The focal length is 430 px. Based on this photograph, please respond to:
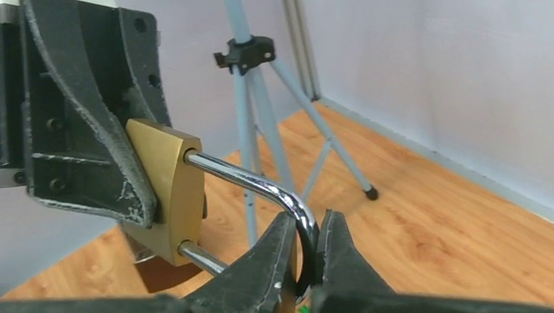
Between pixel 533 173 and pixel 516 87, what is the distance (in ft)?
0.454

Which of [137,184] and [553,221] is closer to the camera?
[137,184]

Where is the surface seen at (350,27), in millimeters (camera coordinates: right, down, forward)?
(135, -233, 768)

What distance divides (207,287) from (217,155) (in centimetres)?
84.3

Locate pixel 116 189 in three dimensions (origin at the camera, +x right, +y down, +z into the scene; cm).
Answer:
(-6.8, 1.4, 19.0)

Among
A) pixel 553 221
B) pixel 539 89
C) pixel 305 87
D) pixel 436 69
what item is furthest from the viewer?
pixel 305 87

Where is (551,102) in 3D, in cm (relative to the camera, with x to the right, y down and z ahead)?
(35.2, -6.9, 51.4)

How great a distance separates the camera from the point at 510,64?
53.6cm

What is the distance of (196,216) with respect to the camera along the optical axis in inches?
7.32

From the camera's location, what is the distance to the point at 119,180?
189 mm

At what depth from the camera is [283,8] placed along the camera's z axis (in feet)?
2.856

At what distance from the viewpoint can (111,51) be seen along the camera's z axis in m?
0.228

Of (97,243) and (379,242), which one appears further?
(97,243)

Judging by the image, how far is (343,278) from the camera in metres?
0.084

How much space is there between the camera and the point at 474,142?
2.169 feet

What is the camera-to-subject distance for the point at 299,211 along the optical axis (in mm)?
134

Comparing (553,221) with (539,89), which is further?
(553,221)

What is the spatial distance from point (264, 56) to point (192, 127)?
0.391 metres

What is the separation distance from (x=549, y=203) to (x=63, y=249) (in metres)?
0.826

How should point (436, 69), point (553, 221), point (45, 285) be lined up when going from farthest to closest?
1. point (45, 285)
2. point (436, 69)
3. point (553, 221)

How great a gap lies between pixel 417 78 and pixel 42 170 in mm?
606

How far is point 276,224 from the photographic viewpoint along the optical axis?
0.416 ft

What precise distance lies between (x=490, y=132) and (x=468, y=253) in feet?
0.624
